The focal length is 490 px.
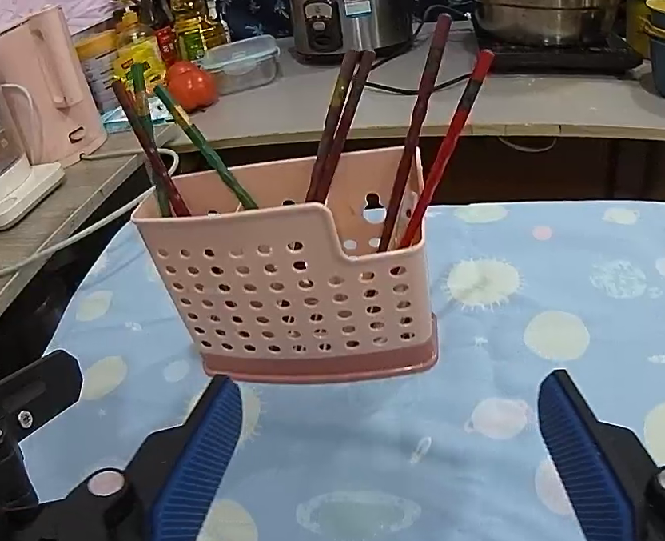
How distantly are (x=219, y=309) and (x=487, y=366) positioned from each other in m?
0.191

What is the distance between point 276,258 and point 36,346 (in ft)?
1.743

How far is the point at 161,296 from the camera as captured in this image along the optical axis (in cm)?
47.8

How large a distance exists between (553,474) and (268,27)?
49.51 inches

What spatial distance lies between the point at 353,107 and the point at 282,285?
0.393ft

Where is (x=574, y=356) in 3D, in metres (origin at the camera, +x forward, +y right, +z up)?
(0.320, 0.171, -0.063)

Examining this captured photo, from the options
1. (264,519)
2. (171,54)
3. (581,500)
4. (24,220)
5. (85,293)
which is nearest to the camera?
(581,500)

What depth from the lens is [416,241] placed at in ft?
1.016

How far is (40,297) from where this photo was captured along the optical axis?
630 mm

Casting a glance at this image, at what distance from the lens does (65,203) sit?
0.567 m

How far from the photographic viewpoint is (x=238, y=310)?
33.0 centimetres

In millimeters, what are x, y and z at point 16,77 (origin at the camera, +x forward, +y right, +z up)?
(574, -470, 271)

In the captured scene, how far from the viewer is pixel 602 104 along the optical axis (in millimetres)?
596

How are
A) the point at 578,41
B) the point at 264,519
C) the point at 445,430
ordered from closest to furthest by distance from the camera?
the point at 264,519 → the point at 445,430 → the point at 578,41

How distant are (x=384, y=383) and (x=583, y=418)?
264 mm

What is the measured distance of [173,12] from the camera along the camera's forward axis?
0.924 m

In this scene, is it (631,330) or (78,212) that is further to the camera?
(78,212)

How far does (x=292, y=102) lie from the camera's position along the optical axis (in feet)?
2.508

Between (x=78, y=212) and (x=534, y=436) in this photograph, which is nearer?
(x=534, y=436)

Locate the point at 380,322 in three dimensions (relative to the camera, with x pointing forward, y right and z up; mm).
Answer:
(322, 31, -34)

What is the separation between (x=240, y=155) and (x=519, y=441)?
0.614 metres

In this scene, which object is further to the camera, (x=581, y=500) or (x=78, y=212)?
(x=78, y=212)

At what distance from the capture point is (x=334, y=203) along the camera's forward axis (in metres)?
0.336
